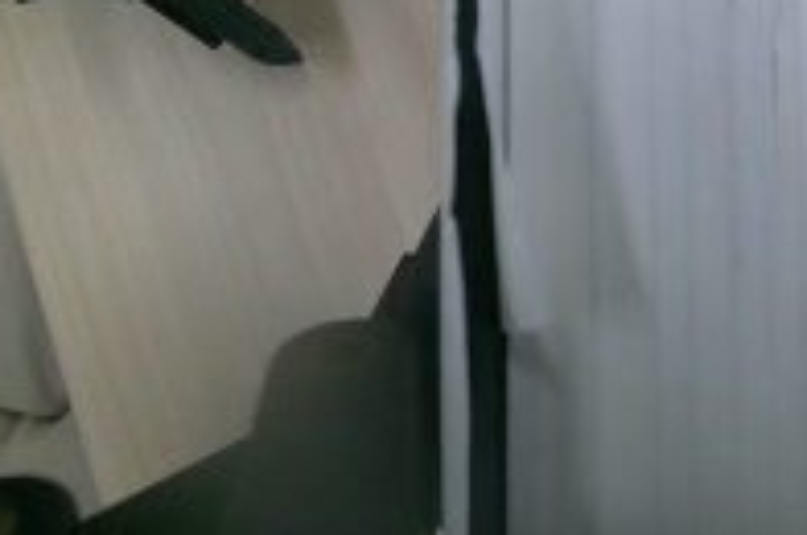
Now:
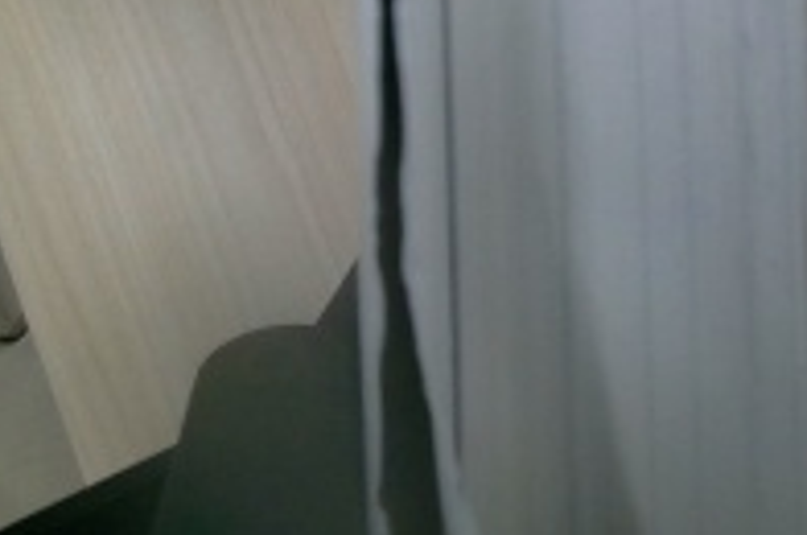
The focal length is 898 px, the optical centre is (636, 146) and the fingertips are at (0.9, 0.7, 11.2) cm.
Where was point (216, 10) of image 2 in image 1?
[266, 132]
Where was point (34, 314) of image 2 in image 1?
[74, 378]
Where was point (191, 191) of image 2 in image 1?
[234, 292]
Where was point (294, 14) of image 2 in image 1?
[338, 133]
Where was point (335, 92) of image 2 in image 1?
[374, 204]
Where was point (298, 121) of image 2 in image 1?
[338, 229]
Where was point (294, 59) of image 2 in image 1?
[336, 174]
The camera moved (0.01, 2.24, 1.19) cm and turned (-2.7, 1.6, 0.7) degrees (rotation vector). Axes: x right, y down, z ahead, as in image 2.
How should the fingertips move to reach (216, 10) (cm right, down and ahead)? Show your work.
Match in image 1: (266, 132)
Lens distortion: small
Corrected for the turn = (266, 132) rotated by (2.7, -1.6, -0.7) degrees = (235, 94)
Disparity in y = 94 - 10 = 84 px
Pixels from centre = 94 - 146 = -52 px
Depth = (focal length * move down - pixels from centre * move ahead) / disparity = (898 * 2.24 - (-52) * 1.19) / 84 = (2011.52 - (-61.88)) / 84 = 2073.4 / 84 = 24.7 cm
Right of the camera = (x - centre x) * depth / focal length = (216 - 636) * 24.7 / 898 = -11.6 cm
Down from the camera = (y - centre y) * depth / focal length = (10 - 146) * 24.7 / 898 = -3.7 cm
From the fingertips = (right, down, depth) - fingertips = (-11.6, -3.7, 24.7) - (0.9, 0.7, 11.2) = (-12.5, -4.4, 13.5) cm
Would the fingertips close on that exact spot? no
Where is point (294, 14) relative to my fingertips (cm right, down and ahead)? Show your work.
Match in image 1: (338, 133)
Lens distortion: small
Corrected for the turn = (338, 133) rotated by (2.7, -1.6, -0.7) degrees = (309, 94)
Disparity in y = 94 - 14 = 80 px
Pixels from centre = 94 - 146 = -52 px
Depth = (focal length * move down - pixels from centre * move ahead) / disparity = (898 * 2.24 - (-52) * 1.19) / 80 = (2011.52 - (-61.88)) / 80 = 2073.4 / 80 = 25.9 cm
Right of the camera = (x - centre x) * depth / focal length = (294 - 636) * 25.9 / 898 = -9.9 cm
Down from the camera = (y - centre y) * depth / focal length = (14 - 146) * 25.9 / 898 = -3.8 cm
From the fingertips = (right, down, depth) - fingertips = (-9.9, -3.8, 25.9) - (0.9, 0.7, 11.2) = (-10.8, -4.5, 14.7) cm
Would the fingertips close on that exact spot? no
